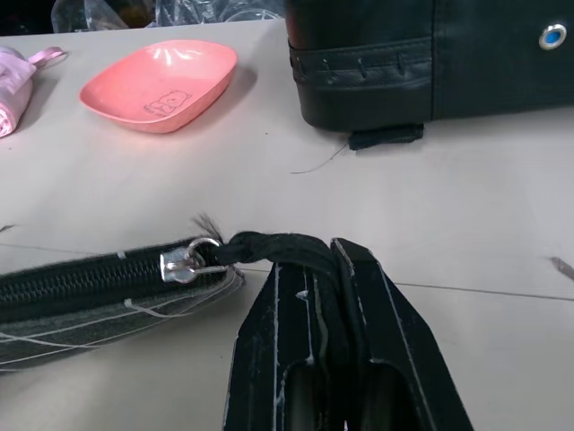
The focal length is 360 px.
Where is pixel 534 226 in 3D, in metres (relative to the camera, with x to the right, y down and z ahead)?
(0.160, 0.007, 0.224)

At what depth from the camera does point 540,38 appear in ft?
0.691

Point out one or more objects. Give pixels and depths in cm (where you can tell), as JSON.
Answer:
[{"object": "silver zipper slider", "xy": [184, 263], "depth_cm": 10.3}, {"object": "black pull cord", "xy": [268, 246]}]

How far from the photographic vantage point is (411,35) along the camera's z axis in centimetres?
22.0

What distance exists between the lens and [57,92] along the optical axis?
447 mm

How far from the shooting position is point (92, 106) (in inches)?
13.87

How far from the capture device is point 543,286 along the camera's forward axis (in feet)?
0.654

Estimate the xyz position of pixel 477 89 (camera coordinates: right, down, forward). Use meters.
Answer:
(0.132, -0.085, 0.238)

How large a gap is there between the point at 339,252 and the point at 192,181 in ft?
0.772

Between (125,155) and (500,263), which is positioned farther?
(125,155)

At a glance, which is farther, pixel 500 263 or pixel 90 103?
pixel 90 103

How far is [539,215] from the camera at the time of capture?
0.228 meters

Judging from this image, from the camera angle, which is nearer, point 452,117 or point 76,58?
point 452,117

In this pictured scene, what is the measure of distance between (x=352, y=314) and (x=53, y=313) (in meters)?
0.094

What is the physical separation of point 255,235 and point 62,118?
0.414 meters

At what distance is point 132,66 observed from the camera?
0.397 metres

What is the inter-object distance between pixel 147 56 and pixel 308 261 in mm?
412

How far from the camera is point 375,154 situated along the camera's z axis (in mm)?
286
